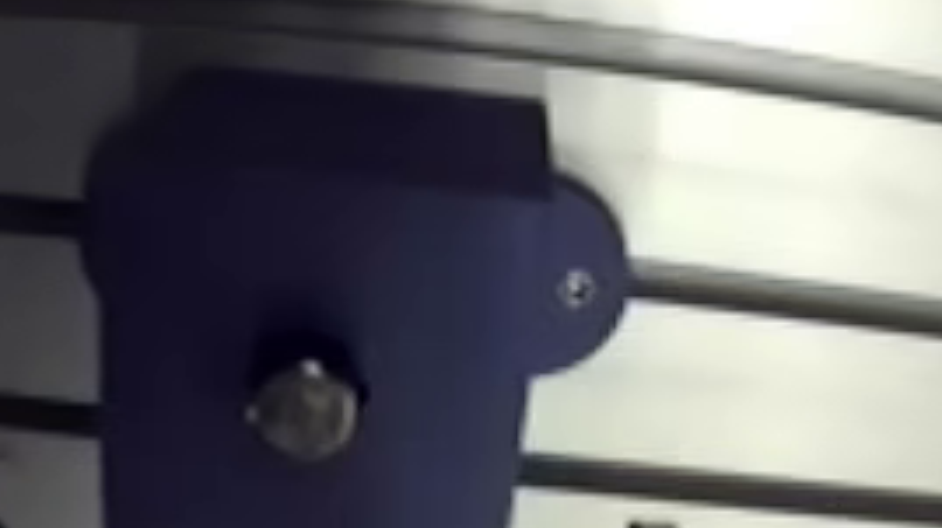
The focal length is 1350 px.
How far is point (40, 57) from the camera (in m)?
0.265
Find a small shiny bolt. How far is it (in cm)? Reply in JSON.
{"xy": [302, 403], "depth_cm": 21.6}
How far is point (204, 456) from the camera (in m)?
0.229
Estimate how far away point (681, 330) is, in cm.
29.8
